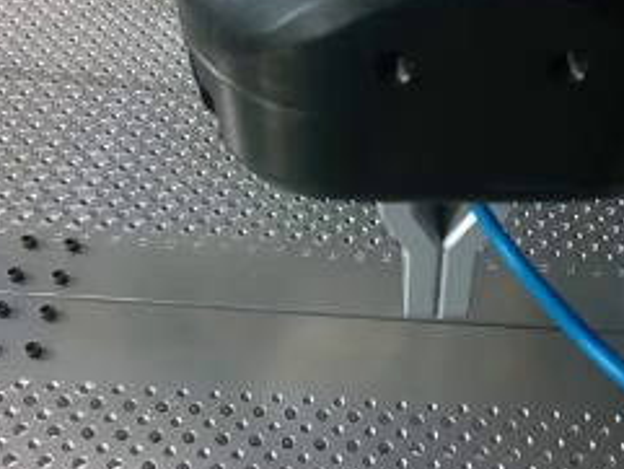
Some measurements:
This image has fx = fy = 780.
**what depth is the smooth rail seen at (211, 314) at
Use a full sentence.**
The camera sees the smooth rail seen at (211, 314) at a depth of 21.5 inches.

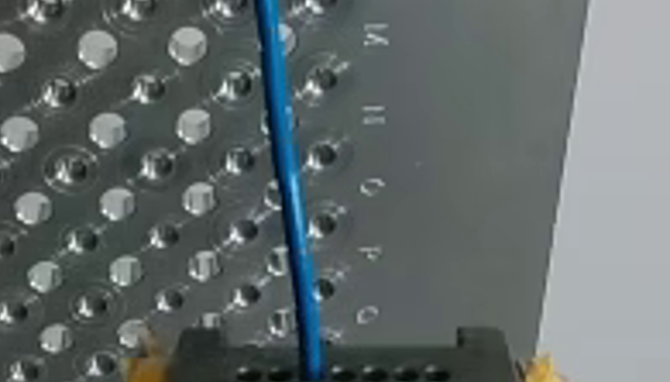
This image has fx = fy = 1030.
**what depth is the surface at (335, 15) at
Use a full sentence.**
The camera sees the surface at (335, 15) at a depth of 9.3 inches.

